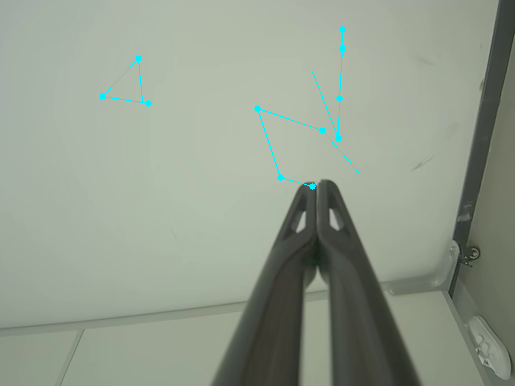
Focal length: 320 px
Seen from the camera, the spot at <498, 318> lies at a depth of 70 cm.
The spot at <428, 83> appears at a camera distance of 65 cm.
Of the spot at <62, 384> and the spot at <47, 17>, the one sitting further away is the spot at <62, 384>.
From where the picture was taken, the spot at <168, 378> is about 89 cm away.
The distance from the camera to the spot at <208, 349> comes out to 92 cm.
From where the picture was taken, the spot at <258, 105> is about 67 cm away.
